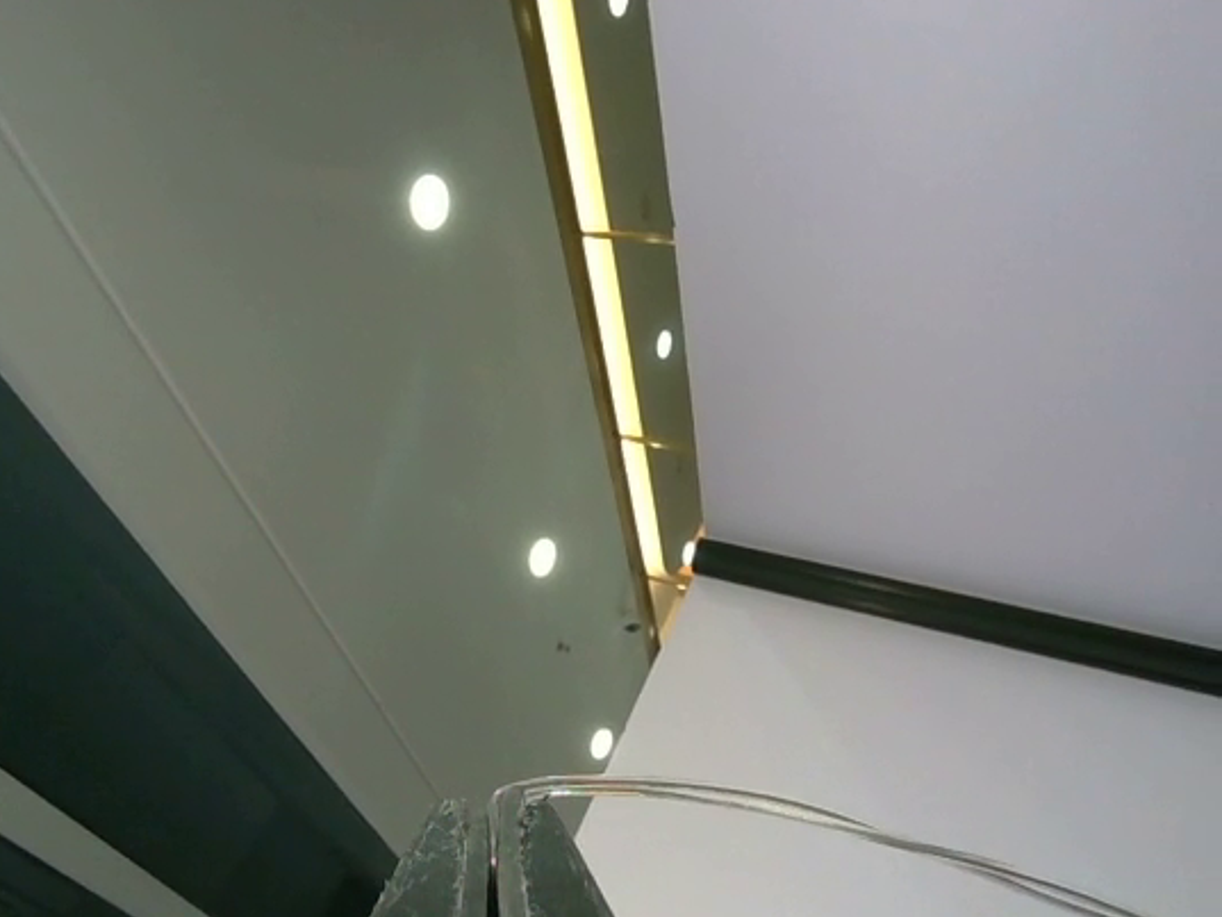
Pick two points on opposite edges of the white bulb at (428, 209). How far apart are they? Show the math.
Actual size ≈ 12.6 cm
Opposite edges: (428, 174), (428, 230)
Apparent size = 230 - 174 = 56 px
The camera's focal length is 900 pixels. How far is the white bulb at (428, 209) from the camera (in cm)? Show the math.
Distance from the camera = focal length · actual size / apparent size = 900 · 12.6 / 56 = 202.5 cm
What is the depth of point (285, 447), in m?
1.826
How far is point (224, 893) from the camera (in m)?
2.509
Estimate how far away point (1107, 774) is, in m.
0.713
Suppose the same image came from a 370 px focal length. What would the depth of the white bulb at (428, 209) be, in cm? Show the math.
Distance from the camera = focal length · actual size / apparent size = 370 · 12.6 / 56 = 83.2 cm
